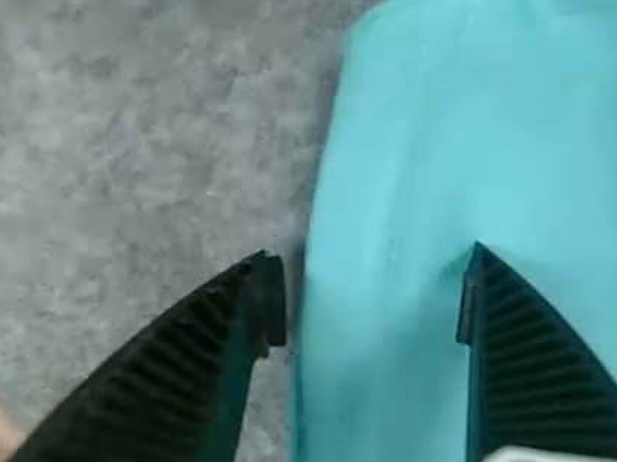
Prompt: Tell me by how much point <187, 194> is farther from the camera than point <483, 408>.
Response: 3.4 cm

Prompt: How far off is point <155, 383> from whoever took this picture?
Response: 9.7 cm

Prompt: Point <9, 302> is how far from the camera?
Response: 13.9 cm

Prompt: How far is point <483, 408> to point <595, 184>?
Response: 4.8 cm

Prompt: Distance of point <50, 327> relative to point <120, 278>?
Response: 2.0 cm

